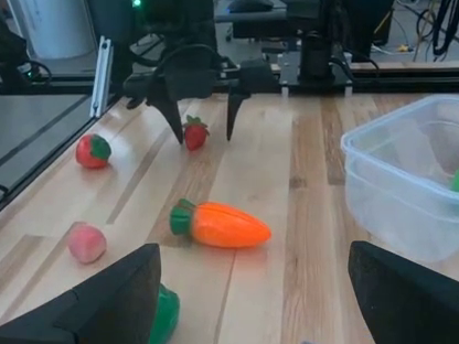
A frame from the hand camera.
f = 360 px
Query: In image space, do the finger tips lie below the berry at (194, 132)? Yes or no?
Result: yes
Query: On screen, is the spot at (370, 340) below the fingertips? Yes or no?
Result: yes
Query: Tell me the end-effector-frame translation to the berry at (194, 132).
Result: left: 4.7 cm, down: 3.8 cm and forward: 38.2 cm
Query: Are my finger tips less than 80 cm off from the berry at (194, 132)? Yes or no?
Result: yes
